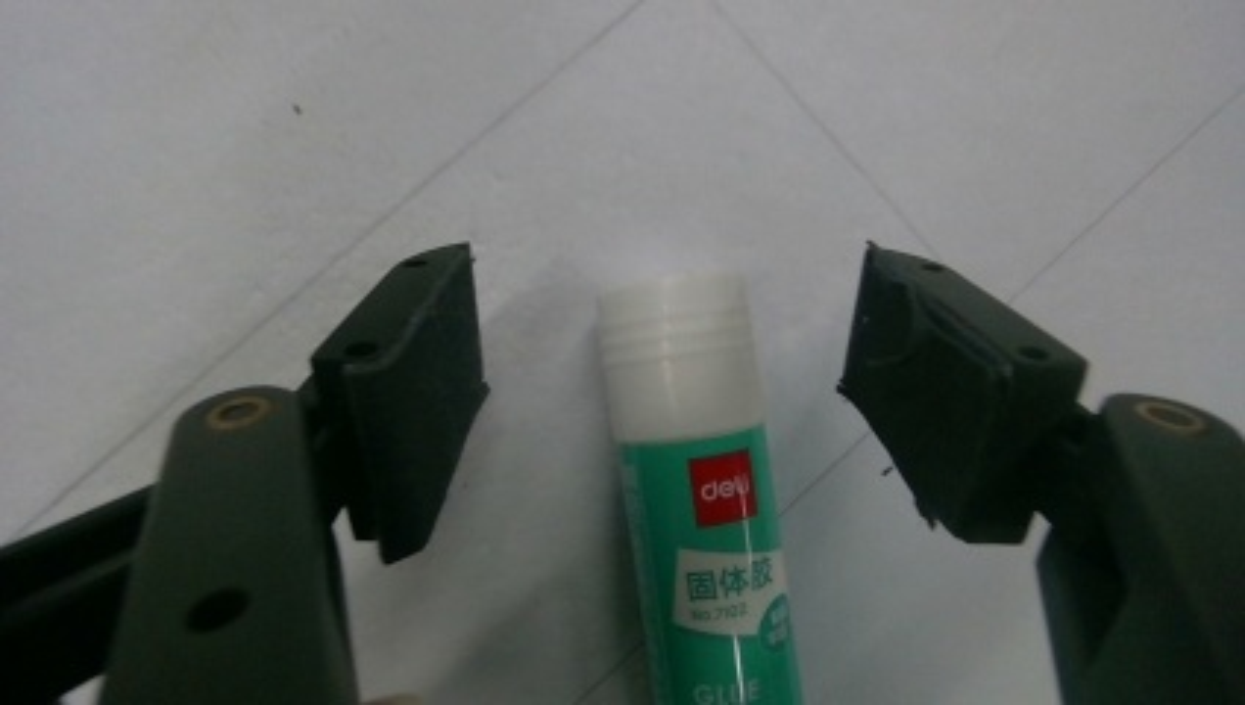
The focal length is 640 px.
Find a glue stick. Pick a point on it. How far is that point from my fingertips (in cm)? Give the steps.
Where the fingertips would meet: pixel (651, 325), depth ≈ 10.8 cm
Glue stick: pixel (676, 324), depth ≈ 9.6 cm
Ahead = object depth - fingertip depth = 9.6 - 10.8 = -1.2 cm
Right of the fingertips ≈ 0.3 cm
Down from the fingertips ≈ 0.0 cm
Straight-line distance = √(ahead² + right² + down²) = √((-1.2)² + 0.3² + 0.0²) = 1.2 cm
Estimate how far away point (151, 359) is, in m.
0.116
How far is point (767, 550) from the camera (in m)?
0.098
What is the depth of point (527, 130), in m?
0.120
